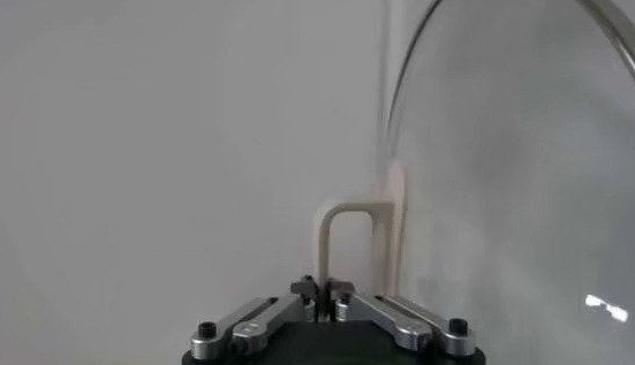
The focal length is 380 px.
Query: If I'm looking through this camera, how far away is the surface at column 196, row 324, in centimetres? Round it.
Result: 58 centimetres.
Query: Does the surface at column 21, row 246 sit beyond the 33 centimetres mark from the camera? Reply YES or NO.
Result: YES
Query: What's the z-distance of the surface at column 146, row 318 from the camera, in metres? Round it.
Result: The surface at column 146, row 318 sits about 0.58 metres away.
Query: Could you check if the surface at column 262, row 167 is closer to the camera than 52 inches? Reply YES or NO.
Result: YES
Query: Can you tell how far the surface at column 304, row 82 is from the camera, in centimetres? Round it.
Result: 53 centimetres, roughly.
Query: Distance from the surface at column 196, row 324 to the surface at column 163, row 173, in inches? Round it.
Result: Straight line: 10 inches.
